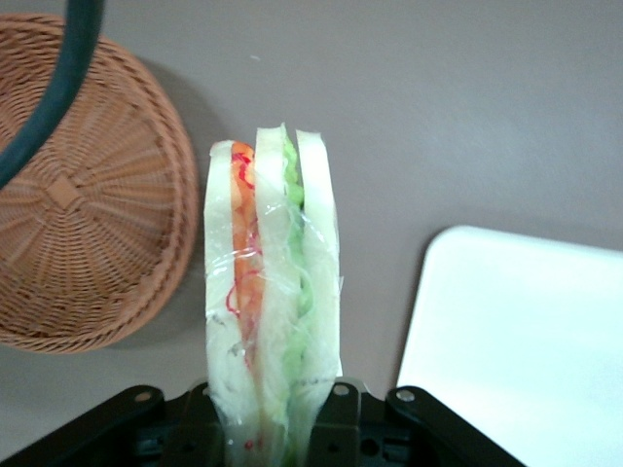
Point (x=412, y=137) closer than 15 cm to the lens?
no
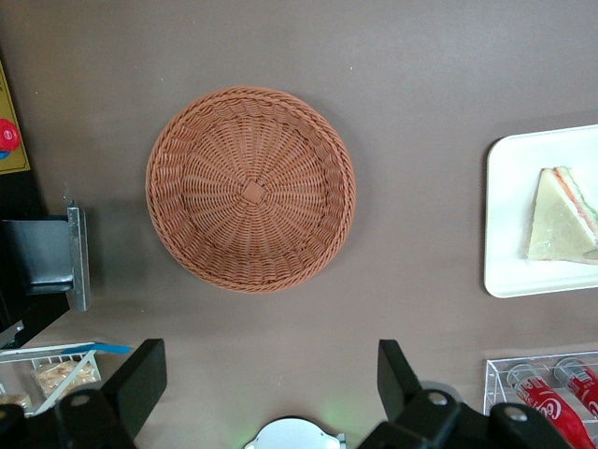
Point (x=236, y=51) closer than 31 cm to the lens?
no
